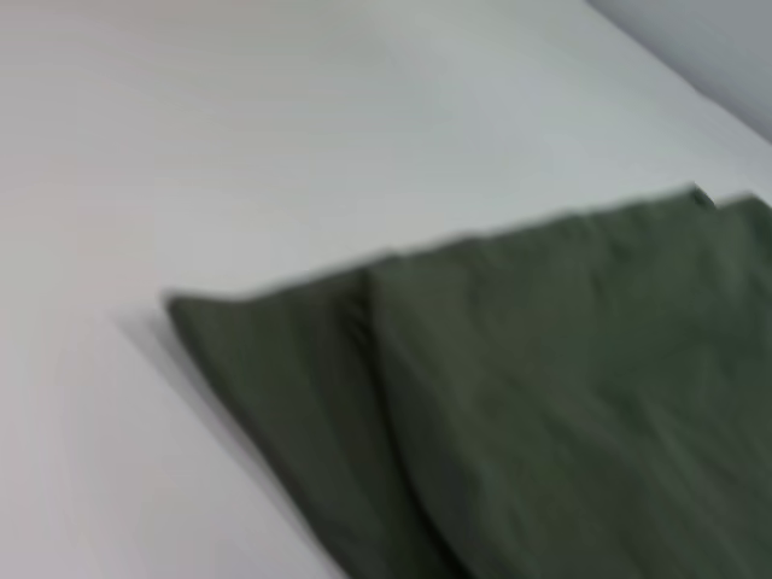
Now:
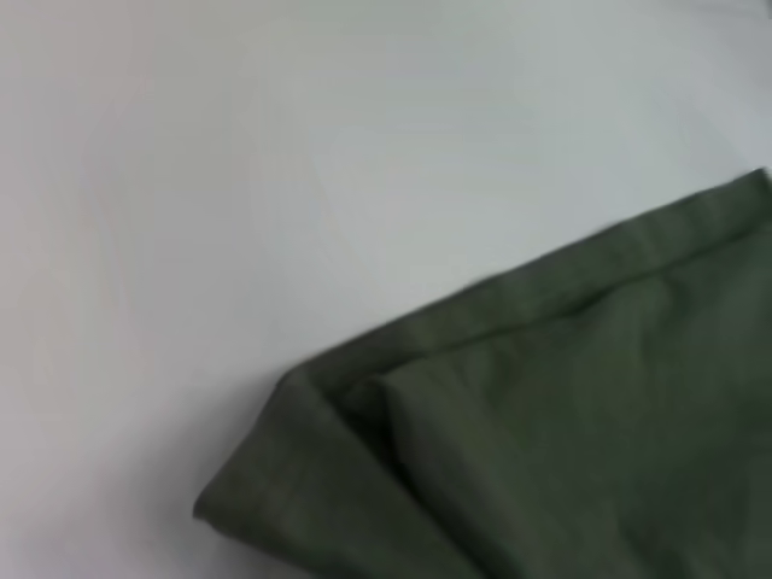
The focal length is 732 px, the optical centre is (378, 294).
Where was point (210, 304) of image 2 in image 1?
[247, 240]
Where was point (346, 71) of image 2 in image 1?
[335, 115]
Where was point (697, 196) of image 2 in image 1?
[637, 197]
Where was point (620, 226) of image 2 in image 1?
[569, 212]
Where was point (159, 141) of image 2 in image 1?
[201, 149]
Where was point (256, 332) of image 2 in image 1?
[282, 257]
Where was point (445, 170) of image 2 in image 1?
[419, 174]
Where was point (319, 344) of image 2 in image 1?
[330, 267]
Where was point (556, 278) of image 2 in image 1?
[516, 239]
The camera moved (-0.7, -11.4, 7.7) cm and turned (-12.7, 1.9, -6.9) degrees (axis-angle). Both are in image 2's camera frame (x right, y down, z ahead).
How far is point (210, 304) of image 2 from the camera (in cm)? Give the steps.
Match in image 1: (247, 240)
Lens distortion: small
With the camera's turn undone = (247, 240) rotated by (12.7, -1.9, 6.9) degrees = (233, 53)
Shift in y = 53 - 304 = -251 px
Pixels from centre = 53 - 294 = -241 px
Depth = (focal length * move down - pixels from centre * move ahead) / shift = (732 * (-11.4) - (-241) * 7.7) / (-251) = (-8344.8 - (-1855.7)) / (-251) = -6489.1 / (-251) = 25.9 cm
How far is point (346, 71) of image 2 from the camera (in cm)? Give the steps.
Match in image 1: (335, 115)
Lens distortion: small
With the camera's turn undone = (335, 115) rotated by (12.7, -1.9, 6.9) degrees = (340, -76)
Shift in y = -76 - 71 = -147 px
Pixels from centre = -76 - 294 = -370 px
Depth = (focal length * move down - pixels from centre * move ahead) / shift = (732 * (-11.4) - (-370) * 7.7) / (-147) = (-8344.8 - (-2849)) / (-147) = -5495.8 / (-147) = 37.4 cm
